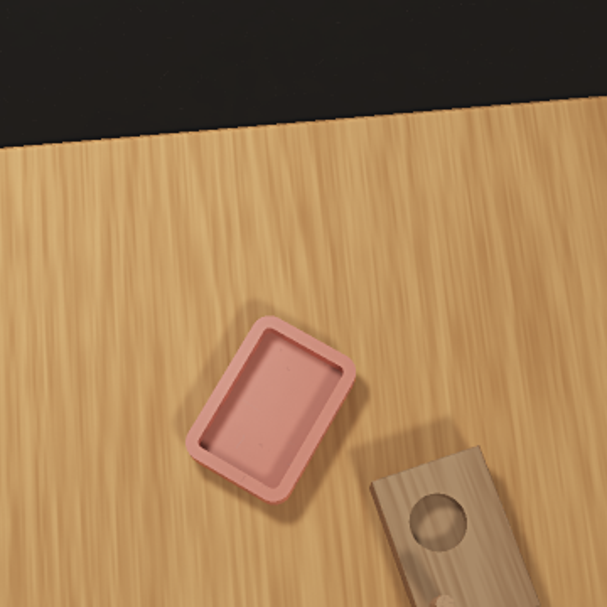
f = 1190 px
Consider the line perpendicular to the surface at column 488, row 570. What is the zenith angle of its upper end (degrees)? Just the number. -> 0
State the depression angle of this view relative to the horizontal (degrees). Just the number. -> 75
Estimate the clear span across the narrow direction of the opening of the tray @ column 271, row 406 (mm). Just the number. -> 43
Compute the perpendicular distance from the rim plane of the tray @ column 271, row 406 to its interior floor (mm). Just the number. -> 10
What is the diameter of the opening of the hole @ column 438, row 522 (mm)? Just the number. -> 26
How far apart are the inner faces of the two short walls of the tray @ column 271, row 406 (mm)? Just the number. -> 66
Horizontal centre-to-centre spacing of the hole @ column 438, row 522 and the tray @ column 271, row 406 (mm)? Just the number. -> 93
